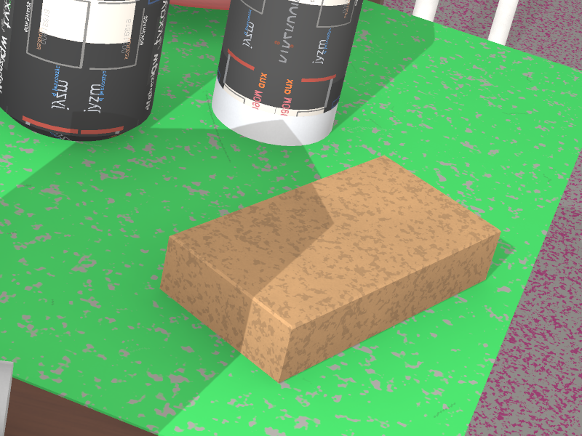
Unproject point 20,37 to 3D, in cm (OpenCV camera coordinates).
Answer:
(-10.8, -7.2, 58.7)

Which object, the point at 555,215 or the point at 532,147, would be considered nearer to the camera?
the point at 532,147

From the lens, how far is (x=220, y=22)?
0.733 metres

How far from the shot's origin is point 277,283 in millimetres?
510

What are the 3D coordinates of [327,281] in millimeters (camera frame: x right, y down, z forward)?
(13, 22, 517)

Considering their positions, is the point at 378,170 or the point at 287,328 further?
the point at 378,170

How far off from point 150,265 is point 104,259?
0.68 inches

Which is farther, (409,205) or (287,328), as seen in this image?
(409,205)

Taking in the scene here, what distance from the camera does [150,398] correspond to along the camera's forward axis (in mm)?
485

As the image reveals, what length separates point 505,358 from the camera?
1671 mm

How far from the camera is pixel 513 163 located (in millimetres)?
669

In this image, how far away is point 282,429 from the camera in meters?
0.485

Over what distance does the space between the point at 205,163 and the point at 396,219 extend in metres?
0.097

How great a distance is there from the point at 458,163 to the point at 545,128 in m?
0.068

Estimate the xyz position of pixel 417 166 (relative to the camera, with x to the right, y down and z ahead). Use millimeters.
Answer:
(56, -23, 650)

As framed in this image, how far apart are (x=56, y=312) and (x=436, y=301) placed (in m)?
0.145

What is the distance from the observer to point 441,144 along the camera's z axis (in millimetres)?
671

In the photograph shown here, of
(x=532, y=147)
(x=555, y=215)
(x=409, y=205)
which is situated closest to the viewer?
(x=409, y=205)

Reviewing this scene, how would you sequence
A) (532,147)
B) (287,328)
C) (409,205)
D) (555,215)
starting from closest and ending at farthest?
(287,328), (409,205), (532,147), (555,215)

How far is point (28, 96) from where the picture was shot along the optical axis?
597 millimetres

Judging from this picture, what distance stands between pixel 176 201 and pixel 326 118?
0.304 feet

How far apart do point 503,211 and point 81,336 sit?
8.30 inches

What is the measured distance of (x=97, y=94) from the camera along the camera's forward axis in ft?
1.950
